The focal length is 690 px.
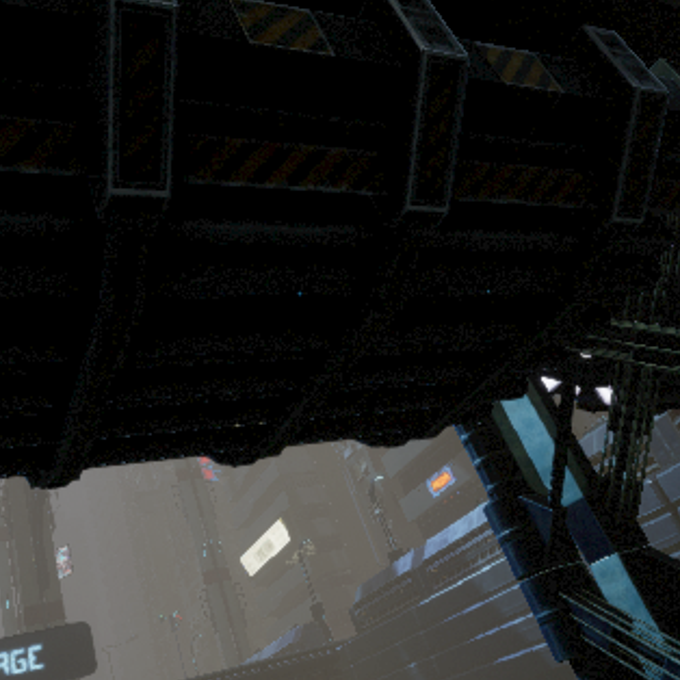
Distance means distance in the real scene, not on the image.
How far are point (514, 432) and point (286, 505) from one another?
55.6 m

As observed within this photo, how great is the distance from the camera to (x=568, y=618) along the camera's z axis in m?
5.60

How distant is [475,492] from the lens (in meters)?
39.5

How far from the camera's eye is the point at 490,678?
2498cm

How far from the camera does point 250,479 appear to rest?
221ft

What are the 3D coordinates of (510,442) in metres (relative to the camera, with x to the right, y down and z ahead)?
(1.44, 0.93, 6.48)

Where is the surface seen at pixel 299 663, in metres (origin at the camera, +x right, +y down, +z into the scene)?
(-2.04, 15.01, 31.48)

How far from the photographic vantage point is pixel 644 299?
20.5 feet

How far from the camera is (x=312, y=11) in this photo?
311 cm

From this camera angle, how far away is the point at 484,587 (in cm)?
2514

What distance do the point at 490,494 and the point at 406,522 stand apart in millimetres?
42573

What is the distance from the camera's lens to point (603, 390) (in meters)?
7.03

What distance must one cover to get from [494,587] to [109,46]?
988 inches

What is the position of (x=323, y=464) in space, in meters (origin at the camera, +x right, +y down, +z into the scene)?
(-1.99, 11.58, 63.96)

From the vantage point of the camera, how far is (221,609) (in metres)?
52.2
